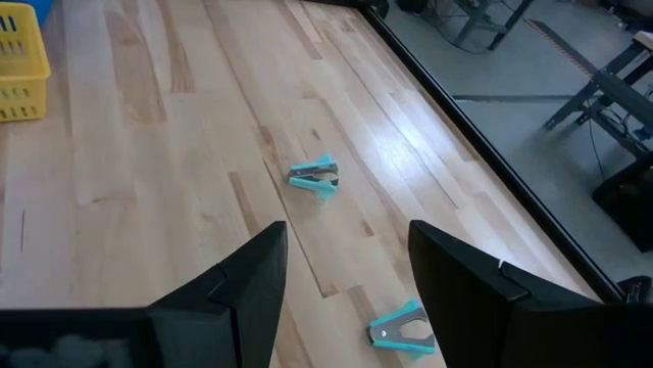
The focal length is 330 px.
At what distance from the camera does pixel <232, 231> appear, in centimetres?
31.3 cm
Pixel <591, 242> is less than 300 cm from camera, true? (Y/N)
Y
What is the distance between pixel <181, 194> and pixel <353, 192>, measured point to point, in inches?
7.4 in
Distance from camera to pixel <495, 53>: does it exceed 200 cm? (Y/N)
Y
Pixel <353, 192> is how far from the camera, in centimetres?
39.7 cm
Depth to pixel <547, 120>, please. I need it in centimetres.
282.4 cm
